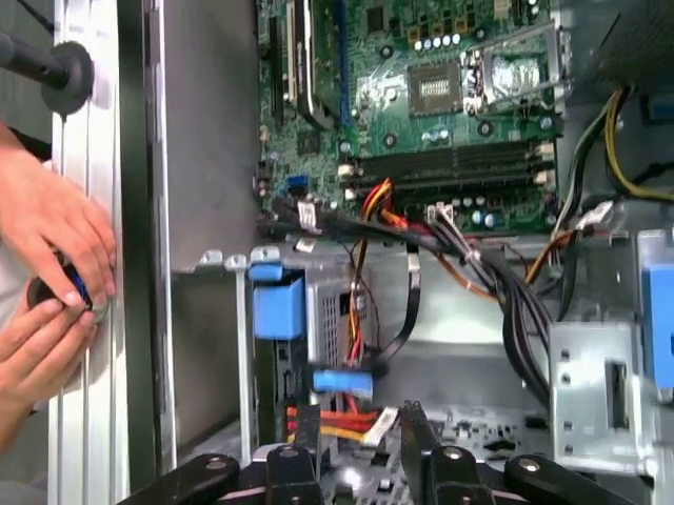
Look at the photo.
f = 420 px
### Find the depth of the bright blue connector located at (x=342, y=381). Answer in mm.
174 millimetres

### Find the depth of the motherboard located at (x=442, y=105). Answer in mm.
330 millimetres

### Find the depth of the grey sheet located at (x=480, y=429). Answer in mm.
315 millimetres

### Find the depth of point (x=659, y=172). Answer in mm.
292 millimetres

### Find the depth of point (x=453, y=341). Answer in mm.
345 millimetres

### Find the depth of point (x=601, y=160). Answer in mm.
298 millimetres

